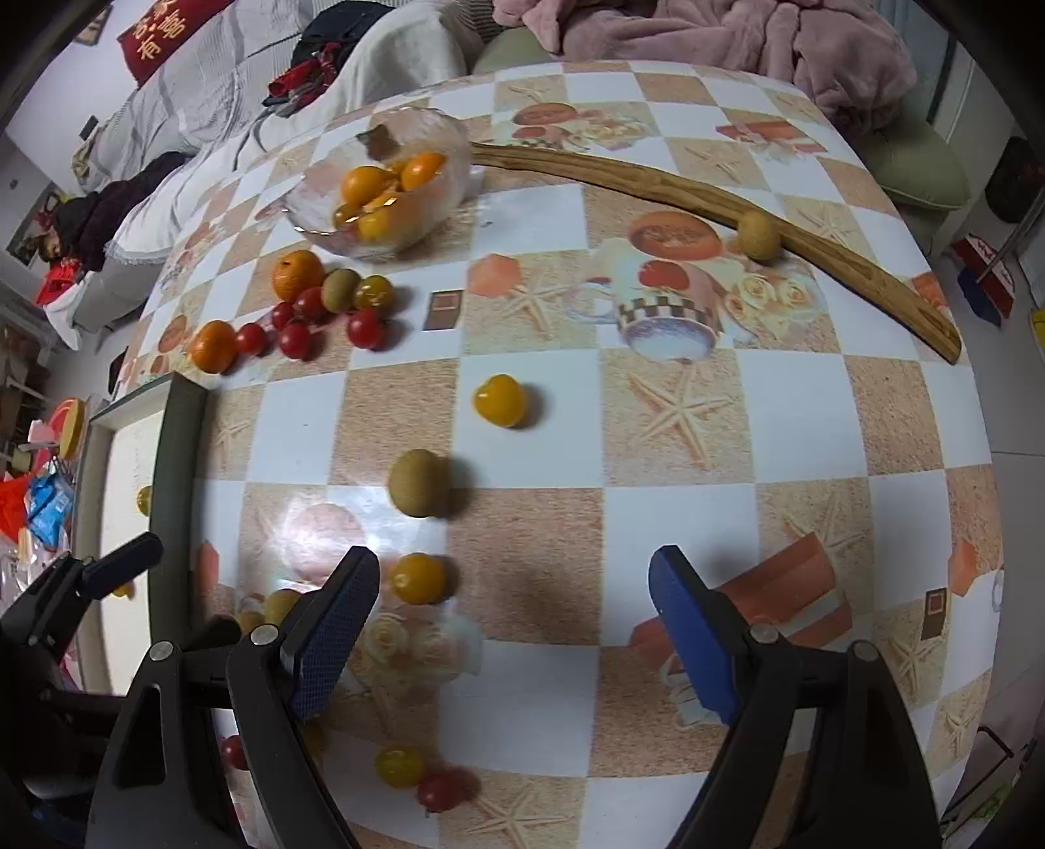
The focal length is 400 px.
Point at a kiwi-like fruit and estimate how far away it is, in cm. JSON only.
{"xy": [418, 482], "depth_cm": 15.7}
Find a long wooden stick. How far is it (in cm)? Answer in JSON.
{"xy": [706, 195], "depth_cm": 18.0}
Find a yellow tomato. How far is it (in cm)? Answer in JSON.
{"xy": [418, 577], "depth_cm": 14.9}
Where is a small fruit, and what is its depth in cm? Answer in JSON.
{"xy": [757, 236], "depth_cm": 15.7}
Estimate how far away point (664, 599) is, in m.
0.10
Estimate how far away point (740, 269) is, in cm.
17.5
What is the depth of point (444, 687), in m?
0.15
